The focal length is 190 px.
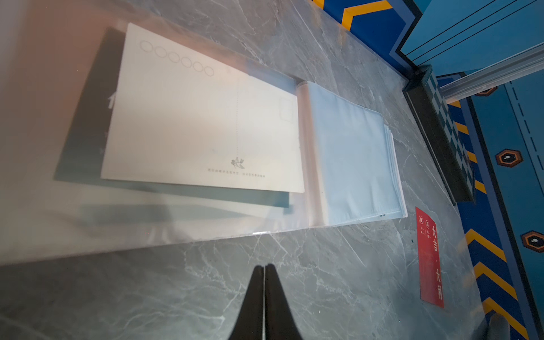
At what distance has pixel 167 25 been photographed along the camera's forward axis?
0.507 ft

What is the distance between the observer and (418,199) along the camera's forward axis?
0.37 metres

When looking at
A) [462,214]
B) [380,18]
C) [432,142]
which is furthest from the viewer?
[462,214]

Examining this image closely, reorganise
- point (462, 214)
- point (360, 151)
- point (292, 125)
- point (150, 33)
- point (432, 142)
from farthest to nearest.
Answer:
point (462, 214)
point (432, 142)
point (360, 151)
point (292, 125)
point (150, 33)

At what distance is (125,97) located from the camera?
4.31 inches

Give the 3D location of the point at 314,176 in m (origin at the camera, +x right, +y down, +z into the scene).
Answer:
(0.048, 0.009, 0.190)

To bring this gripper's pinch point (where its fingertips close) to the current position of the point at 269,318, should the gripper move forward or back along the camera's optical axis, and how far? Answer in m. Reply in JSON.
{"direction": "back", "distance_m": 0.032}

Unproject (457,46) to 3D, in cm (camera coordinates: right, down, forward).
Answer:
(45.9, -27.0, 45.6)

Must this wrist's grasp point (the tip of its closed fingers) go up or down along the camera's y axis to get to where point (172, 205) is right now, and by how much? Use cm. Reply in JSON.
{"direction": "up", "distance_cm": 2.8}

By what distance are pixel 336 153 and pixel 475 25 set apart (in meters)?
0.49

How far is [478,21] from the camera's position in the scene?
0.40 metres

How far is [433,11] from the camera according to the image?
14.52 inches

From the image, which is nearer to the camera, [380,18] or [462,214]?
[380,18]

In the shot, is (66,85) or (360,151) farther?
(360,151)

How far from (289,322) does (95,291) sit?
10.7 centimetres

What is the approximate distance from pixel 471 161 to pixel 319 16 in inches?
24.29

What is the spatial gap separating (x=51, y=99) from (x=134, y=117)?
46 millimetres

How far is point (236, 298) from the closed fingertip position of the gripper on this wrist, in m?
0.07

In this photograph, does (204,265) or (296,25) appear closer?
(204,265)

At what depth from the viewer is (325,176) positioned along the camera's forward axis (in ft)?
0.63

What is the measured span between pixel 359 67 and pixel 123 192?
389mm

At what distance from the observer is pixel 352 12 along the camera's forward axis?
1.180 feet

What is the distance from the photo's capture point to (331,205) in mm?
187

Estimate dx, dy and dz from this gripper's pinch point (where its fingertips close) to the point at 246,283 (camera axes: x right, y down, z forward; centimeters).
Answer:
(-1.5, 3.4, 5.3)

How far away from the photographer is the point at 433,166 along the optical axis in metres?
0.46

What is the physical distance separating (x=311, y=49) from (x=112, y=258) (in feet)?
0.98

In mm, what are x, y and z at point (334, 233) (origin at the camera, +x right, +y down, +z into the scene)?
(78, 71, 216)
